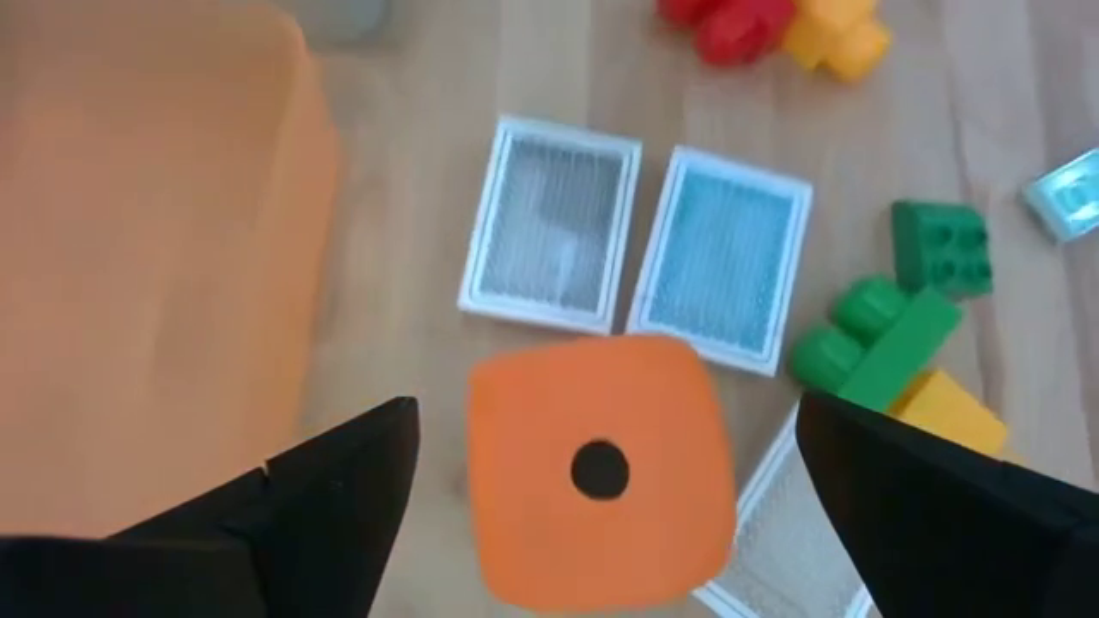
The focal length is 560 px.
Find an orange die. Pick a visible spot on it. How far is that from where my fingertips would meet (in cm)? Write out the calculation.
Where the fingertips would meet: pixel (605, 412), depth ≈ 11.0 cm
Orange die: pixel (601, 460), depth ≈ 16.2 cm
Ahead = object depth - fingertip depth = 16.2 - 11.0 = 5.2 cm
Right of the fingertips ≈ 0.4 cm
Down from the fingertips ≈ 2.3 cm
Total distance = sqrt(ahead^2 + right^2 + down^2) = sqrt(5.2^2 + 0.4^2 + 2.3^2) = 5.7 cm
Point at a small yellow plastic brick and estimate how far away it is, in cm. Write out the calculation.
Pixel: (936, 405)
Opposite edges: (908, 390), (1007, 433)
Size in the image = sqrt((1007 - 908)^2 + (433 - 390)^2) = 108 px
Real size ≈ 4.2 cm
Distance = focal length * real size / size in the image = 560 * 4.2 / 108 = 21.8 cm
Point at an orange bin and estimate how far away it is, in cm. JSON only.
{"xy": [169, 153], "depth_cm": 26.1}
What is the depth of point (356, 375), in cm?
24.4
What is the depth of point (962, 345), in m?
0.26
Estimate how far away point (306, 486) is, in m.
0.07
